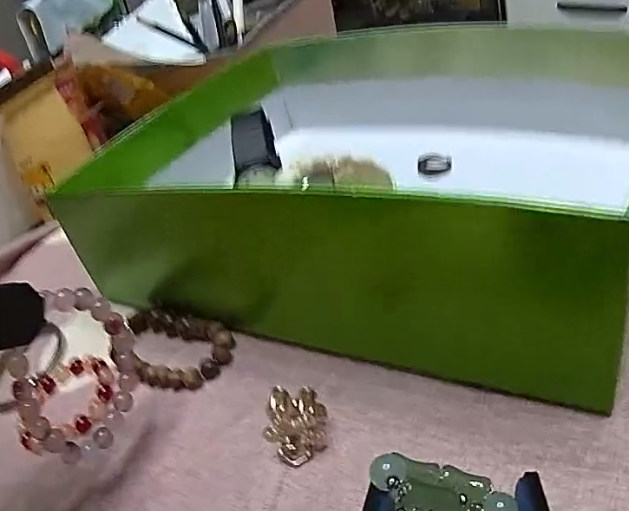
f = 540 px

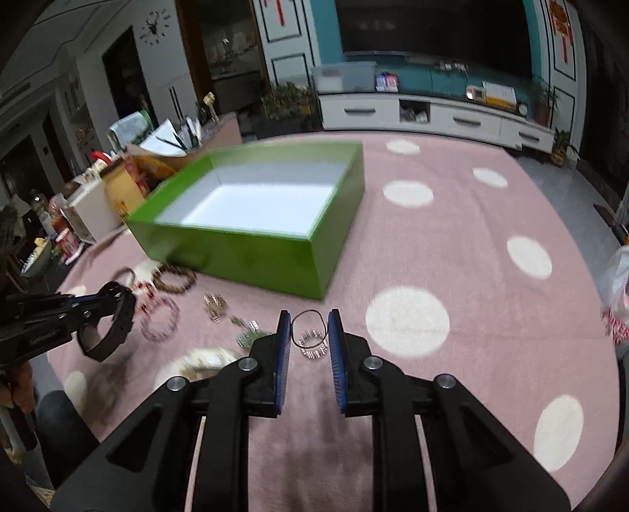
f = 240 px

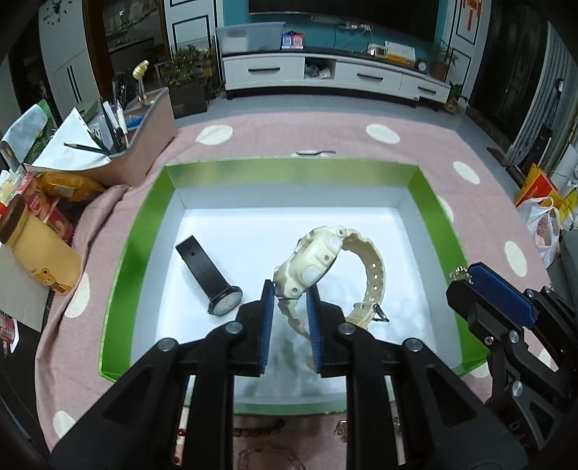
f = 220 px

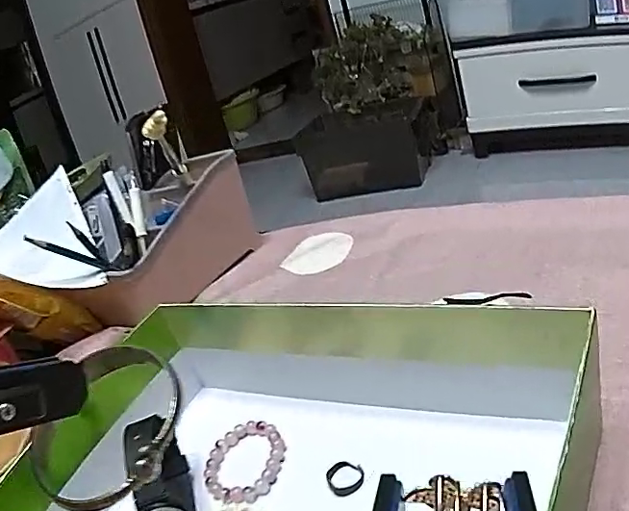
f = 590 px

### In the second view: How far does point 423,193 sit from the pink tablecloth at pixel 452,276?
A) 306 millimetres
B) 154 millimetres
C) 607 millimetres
B

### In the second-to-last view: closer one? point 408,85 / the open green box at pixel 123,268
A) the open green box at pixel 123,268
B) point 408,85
A

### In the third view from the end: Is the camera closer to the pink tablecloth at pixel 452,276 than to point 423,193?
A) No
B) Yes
B

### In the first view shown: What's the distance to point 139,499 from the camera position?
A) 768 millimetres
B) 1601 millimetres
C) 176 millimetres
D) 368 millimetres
C

